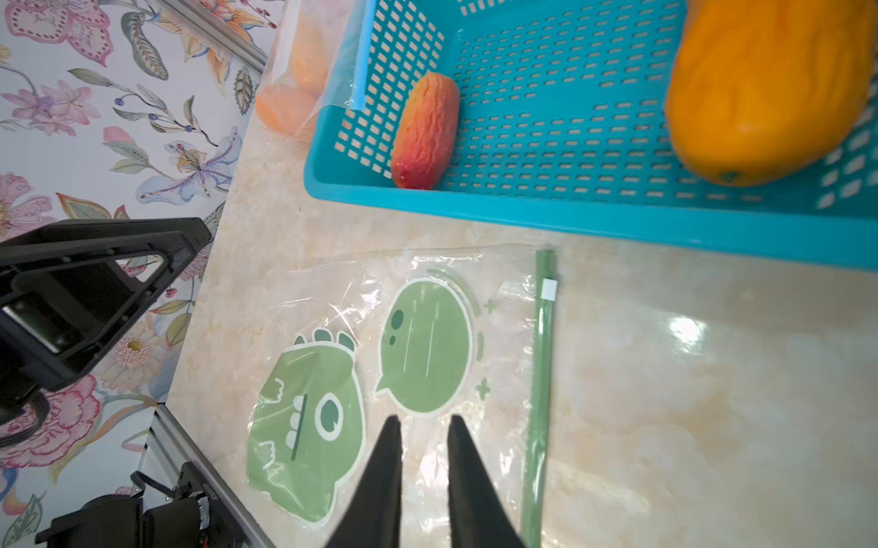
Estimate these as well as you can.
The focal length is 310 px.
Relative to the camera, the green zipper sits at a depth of 21.4cm.
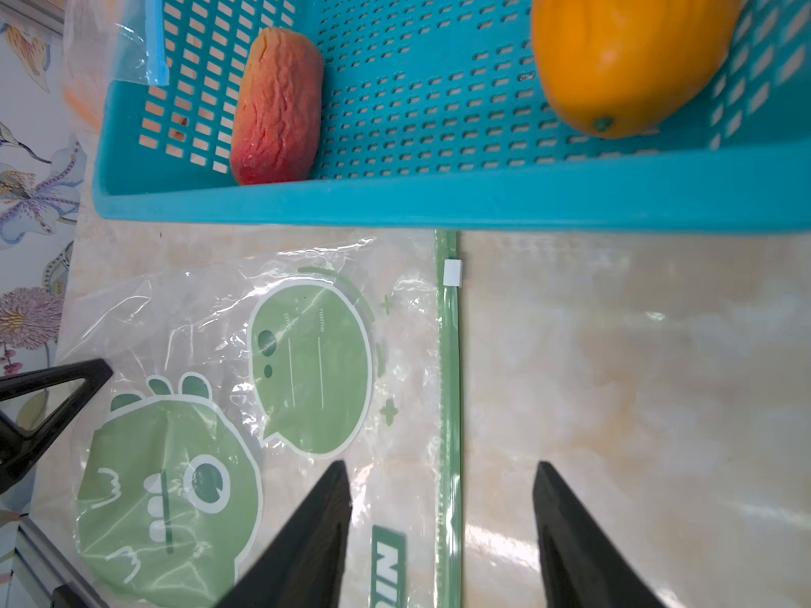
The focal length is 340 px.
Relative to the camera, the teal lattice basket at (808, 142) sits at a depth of 5.1cm.
